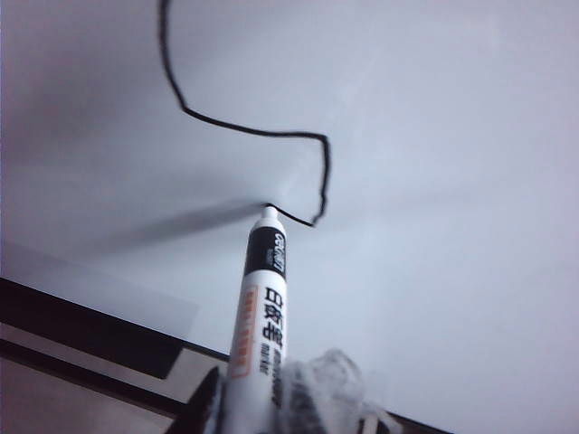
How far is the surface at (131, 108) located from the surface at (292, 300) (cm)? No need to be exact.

15 cm

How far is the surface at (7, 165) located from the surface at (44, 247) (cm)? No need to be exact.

9 cm

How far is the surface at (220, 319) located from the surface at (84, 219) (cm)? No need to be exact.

12 cm

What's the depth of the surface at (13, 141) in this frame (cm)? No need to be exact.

20 cm

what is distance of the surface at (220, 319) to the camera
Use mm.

313 mm

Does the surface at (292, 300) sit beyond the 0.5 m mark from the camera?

no

